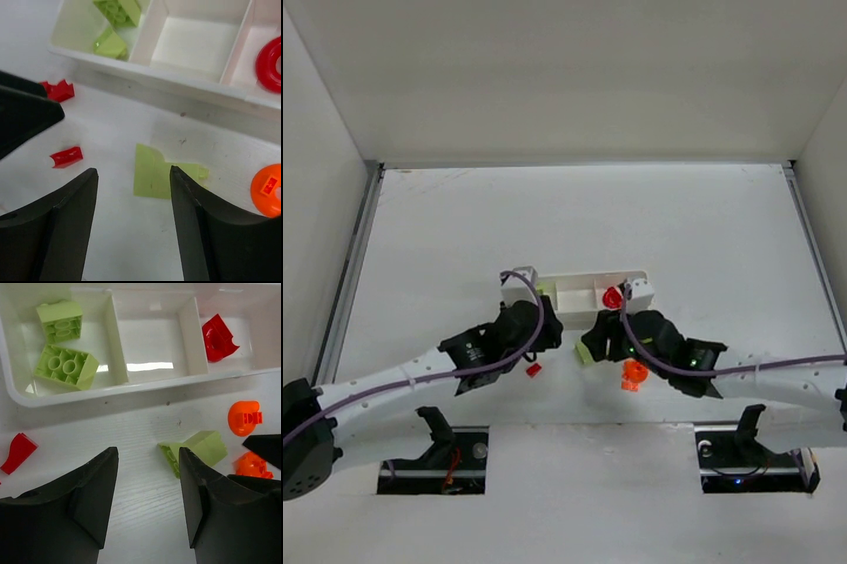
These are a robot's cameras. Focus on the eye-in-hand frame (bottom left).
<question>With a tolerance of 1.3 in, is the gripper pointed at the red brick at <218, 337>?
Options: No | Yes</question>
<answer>No</answer>
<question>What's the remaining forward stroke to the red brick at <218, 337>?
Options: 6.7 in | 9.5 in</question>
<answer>6.7 in</answer>
